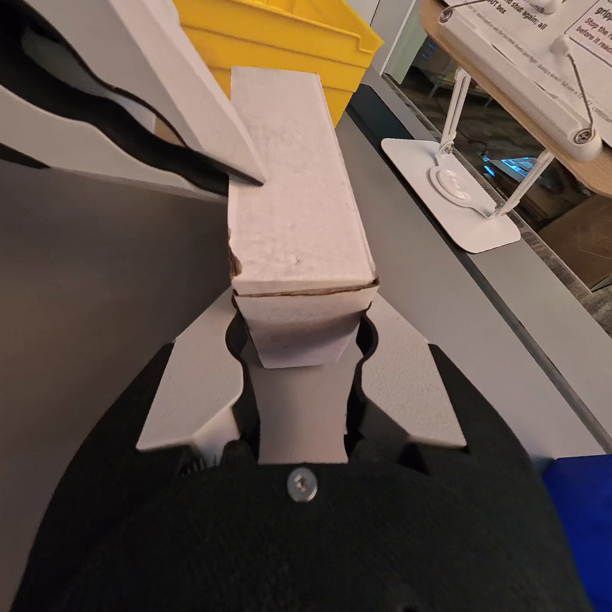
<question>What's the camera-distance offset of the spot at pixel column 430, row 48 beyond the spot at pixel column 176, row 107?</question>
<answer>About 266.1 cm.</answer>
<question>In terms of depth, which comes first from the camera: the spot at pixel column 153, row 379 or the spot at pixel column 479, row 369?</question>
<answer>The spot at pixel column 153, row 379.</answer>
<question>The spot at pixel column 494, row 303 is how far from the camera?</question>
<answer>About 30.1 cm.</answer>
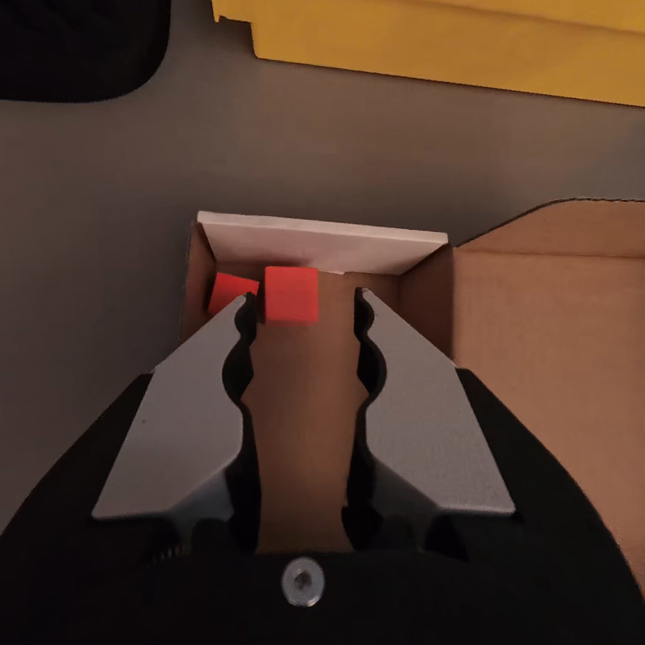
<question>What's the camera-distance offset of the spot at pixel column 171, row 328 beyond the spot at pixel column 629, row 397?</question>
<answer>About 3.9 cm.</answer>
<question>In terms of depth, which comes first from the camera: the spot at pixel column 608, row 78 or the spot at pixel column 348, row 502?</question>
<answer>The spot at pixel column 348, row 502.</answer>
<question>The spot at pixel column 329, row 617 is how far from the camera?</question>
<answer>About 4.6 cm.</answer>
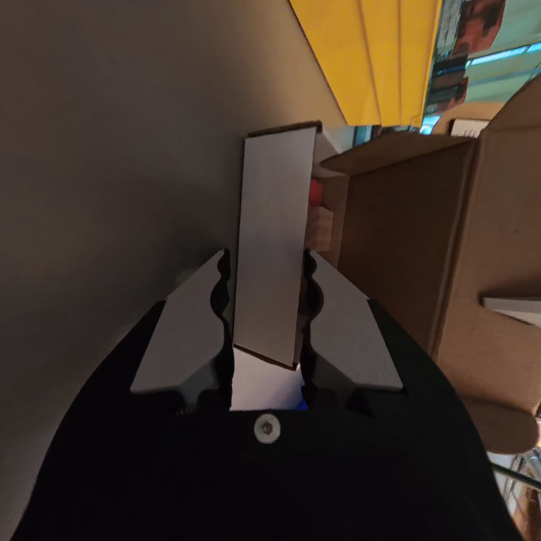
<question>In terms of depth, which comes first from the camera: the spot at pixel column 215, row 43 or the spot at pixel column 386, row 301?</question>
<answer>The spot at pixel column 215, row 43.</answer>
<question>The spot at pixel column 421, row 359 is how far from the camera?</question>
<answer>About 6.9 cm.</answer>
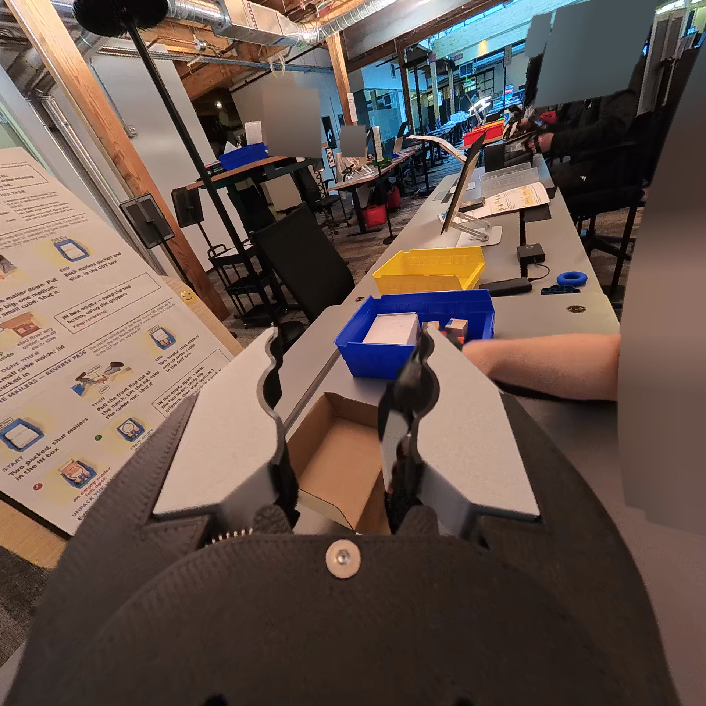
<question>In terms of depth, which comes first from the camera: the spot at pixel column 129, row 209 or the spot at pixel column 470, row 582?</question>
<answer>The spot at pixel column 470, row 582.</answer>
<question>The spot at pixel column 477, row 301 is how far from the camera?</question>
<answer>About 65.4 cm.</answer>
